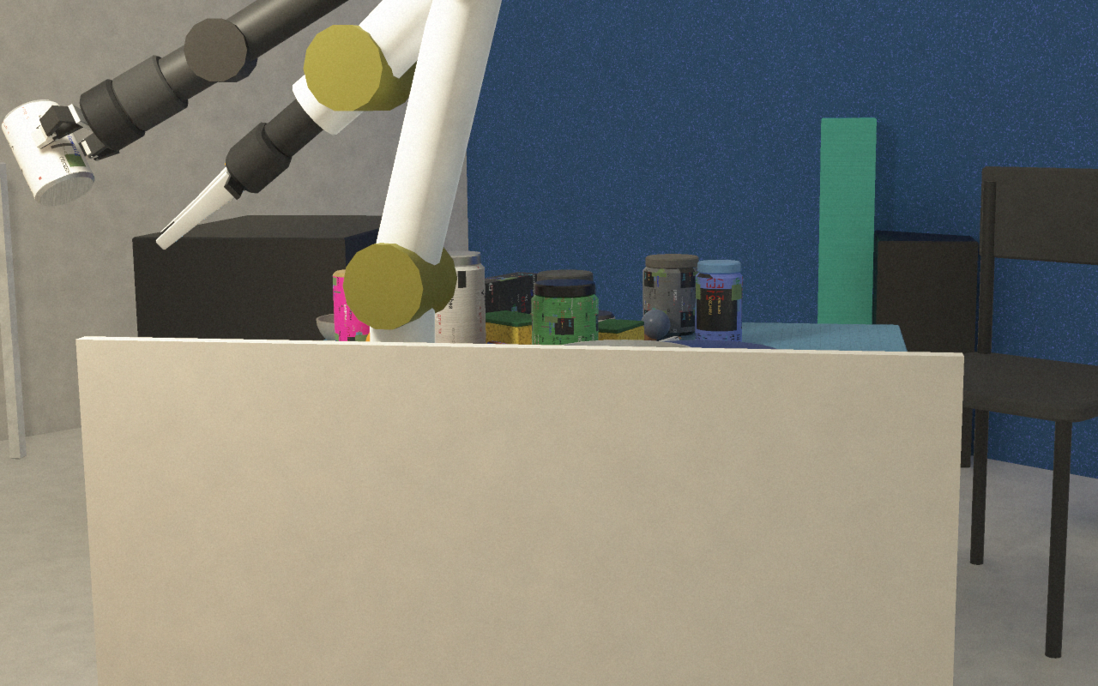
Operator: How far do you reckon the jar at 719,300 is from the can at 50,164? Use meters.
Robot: 0.90 m.
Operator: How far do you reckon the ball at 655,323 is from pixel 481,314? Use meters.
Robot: 0.28 m.
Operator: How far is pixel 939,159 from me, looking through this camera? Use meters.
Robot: 4.06 m.
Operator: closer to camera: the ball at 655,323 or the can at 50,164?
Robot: The can.
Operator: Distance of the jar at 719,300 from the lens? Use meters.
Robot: 2.03 m.
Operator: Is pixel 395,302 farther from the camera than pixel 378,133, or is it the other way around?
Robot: Pixel 378,133.
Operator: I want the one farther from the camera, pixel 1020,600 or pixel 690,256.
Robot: Pixel 1020,600.
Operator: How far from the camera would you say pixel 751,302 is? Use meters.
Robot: 4.62 m.
